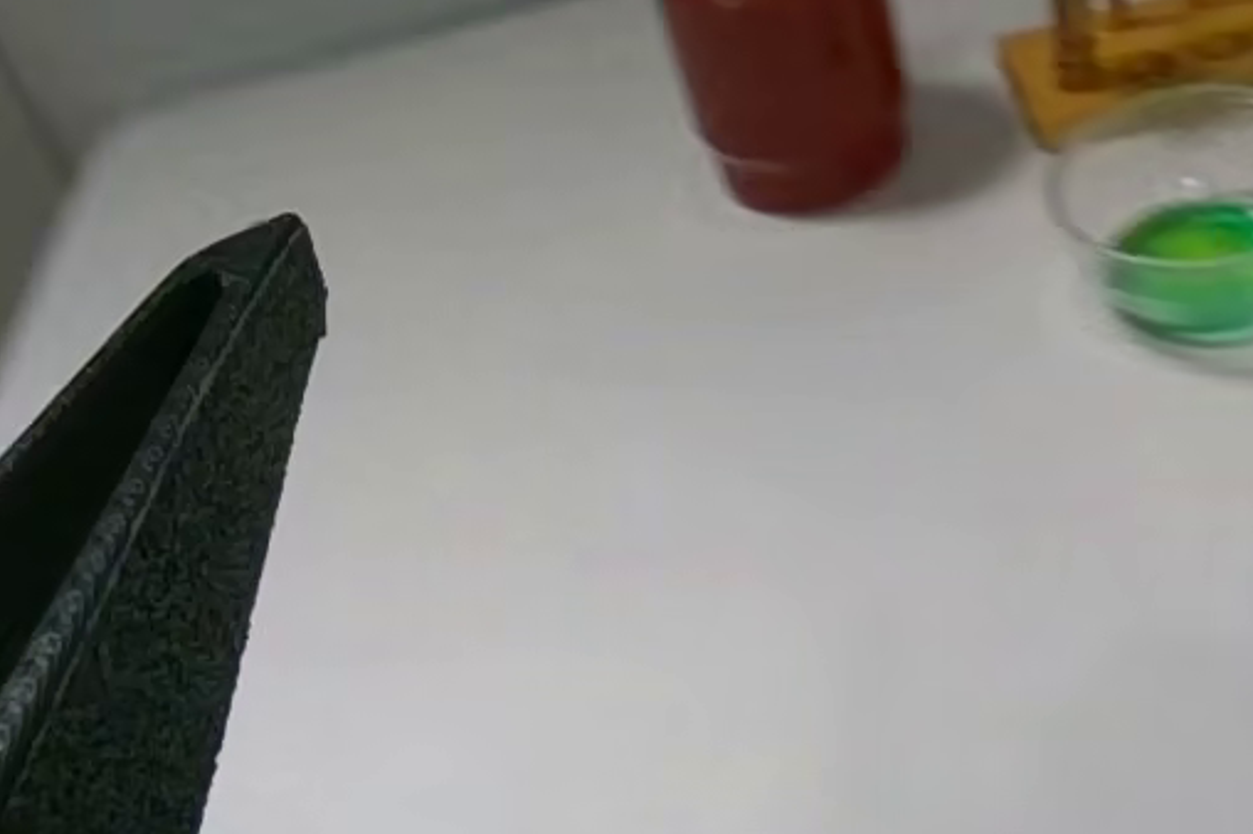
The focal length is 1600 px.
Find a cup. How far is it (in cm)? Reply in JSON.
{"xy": [805, 13], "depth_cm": 50.5}
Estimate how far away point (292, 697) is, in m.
0.44
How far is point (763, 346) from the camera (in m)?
0.50
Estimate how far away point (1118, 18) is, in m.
0.57
